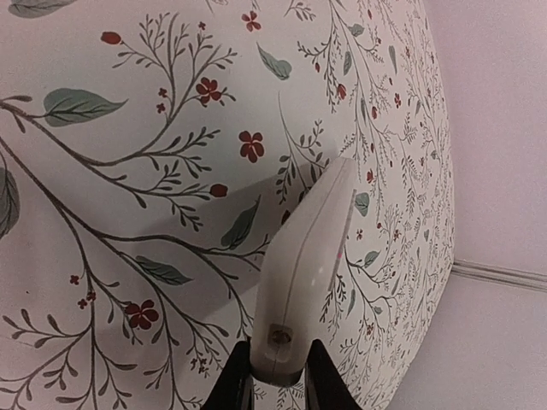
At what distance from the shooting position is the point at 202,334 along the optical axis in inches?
5.32

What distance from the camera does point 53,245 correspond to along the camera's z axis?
0.275 feet

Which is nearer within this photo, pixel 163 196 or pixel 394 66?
pixel 163 196

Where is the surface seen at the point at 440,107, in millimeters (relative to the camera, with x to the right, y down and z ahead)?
(266, -154, 400)

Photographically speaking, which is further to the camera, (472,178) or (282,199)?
(472,178)

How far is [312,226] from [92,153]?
0.082 m

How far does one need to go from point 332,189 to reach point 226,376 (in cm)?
7.4

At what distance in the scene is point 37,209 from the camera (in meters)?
0.079

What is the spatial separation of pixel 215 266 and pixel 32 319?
8.8 cm

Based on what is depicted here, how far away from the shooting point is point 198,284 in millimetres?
131

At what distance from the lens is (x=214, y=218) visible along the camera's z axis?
0.440 feet

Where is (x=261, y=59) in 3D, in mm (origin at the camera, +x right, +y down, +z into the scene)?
(-7, -76, 142)

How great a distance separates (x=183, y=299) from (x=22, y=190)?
84mm

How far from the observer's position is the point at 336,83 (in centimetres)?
19.0

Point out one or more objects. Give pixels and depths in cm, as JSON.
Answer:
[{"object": "remote", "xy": [308, 248], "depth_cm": 7.3}]

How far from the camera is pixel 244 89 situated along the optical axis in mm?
137

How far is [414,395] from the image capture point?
450 mm

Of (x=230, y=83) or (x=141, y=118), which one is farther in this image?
(x=230, y=83)
